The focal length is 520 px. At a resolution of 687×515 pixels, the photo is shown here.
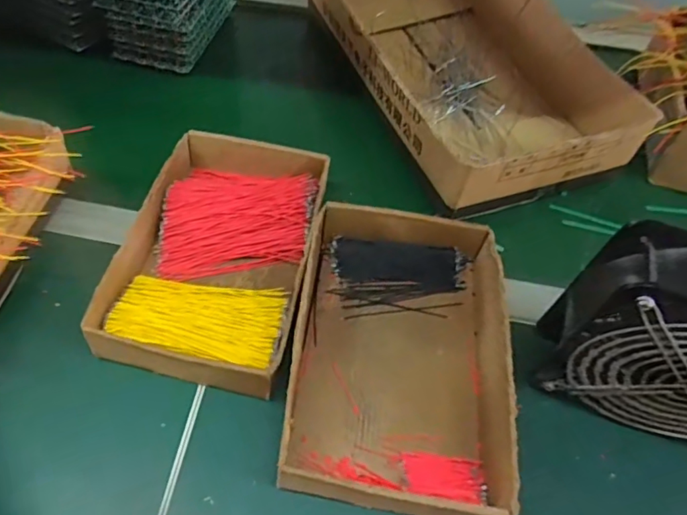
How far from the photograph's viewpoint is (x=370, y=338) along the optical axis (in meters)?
0.427

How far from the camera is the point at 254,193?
0.472 m

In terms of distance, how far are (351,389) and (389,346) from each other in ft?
0.158

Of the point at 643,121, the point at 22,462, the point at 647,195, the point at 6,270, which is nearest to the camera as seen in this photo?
the point at 22,462

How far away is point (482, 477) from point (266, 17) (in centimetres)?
66.3

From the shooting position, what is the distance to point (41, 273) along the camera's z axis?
42.4 centimetres

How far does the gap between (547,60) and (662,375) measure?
427mm

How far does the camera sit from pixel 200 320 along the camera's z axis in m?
0.399

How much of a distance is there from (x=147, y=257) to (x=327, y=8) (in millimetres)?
396

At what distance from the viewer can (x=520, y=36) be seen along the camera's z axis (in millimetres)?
675

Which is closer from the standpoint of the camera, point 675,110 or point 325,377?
point 325,377

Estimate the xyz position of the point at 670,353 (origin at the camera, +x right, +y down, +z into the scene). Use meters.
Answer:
(0.188, 0.056, 0.336)

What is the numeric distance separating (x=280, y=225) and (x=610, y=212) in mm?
350

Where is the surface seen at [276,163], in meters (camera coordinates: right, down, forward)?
(-0.066, -0.091, 0.498)

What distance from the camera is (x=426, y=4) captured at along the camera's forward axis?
0.739m

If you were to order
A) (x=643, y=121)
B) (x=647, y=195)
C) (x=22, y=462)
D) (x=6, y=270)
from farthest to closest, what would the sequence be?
(x=647, y=195)
(x=643, y=121)
(x=6, y=270)
(x=22, y=462)

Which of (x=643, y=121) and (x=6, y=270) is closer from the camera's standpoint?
(x=6, y=270)

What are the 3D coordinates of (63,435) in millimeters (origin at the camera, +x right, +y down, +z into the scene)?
(-202, 128, 358)

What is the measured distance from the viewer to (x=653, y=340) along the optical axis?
33.0 centimetres

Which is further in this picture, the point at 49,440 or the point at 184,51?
the point at 184,51

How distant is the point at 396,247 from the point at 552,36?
1.177 ft

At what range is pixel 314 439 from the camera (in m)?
0.375

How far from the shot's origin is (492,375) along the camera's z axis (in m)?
0.397
